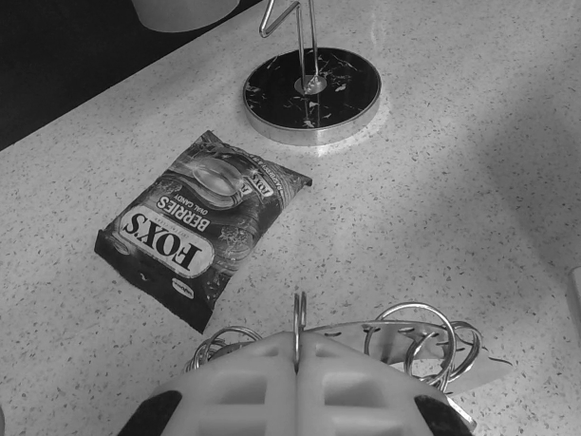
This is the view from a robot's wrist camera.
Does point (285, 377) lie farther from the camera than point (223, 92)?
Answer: No
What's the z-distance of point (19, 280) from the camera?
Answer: 33.0 cm
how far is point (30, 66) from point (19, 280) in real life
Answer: 25.2 cm
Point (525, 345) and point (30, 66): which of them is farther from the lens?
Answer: Point (30, 66)
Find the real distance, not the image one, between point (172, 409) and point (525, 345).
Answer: 26.9 cm
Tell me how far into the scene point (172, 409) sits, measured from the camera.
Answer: 6.0 cm
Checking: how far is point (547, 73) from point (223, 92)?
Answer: 37.6 cm
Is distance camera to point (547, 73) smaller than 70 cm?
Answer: Yes
